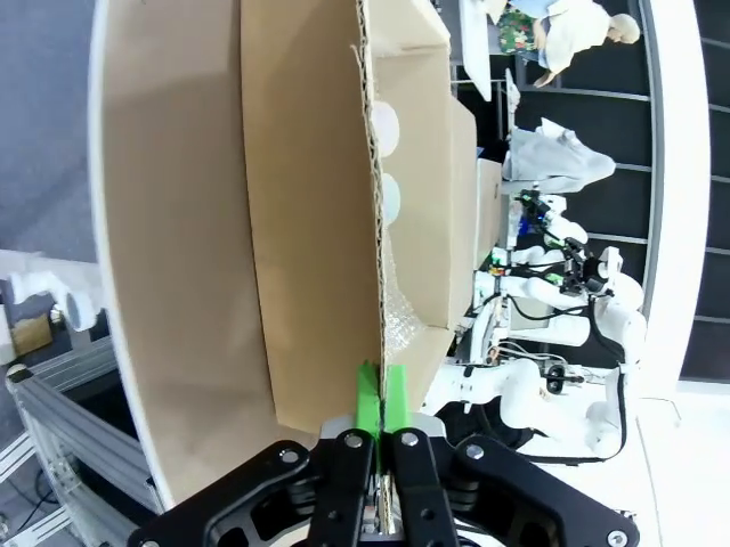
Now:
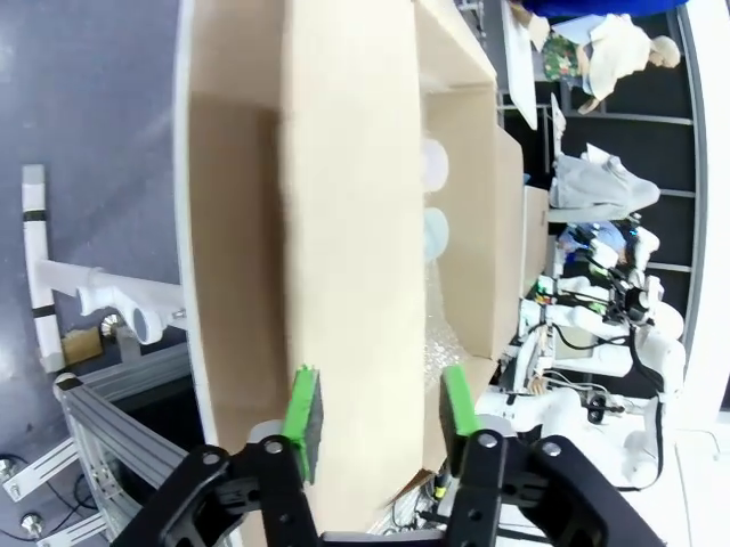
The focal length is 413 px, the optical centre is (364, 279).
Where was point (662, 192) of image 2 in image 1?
[617, 165]
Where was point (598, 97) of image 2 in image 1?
[554, 71]
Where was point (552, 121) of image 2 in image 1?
[506, 95]
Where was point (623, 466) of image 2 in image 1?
[586, 437]
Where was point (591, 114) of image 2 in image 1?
[546, 88]
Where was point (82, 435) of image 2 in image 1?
[37, 429]
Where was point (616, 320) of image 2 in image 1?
[574, 291]
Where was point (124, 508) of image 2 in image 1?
[83, 501]
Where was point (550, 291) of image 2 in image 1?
[504, 262]
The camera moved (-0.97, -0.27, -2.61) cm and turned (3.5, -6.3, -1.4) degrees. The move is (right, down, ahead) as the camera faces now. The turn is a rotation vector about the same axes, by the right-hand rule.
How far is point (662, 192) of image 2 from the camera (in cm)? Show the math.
Match in image 1: (617, 165)
Lens distortion: too large to triangulate
Depth by eye ≈ 370.9 cm
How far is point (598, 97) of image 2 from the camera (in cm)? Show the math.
Match in image 1: (554, 71)
Lens distortion: too large to triangulate
Depth by eye ≈ 204.6 cm
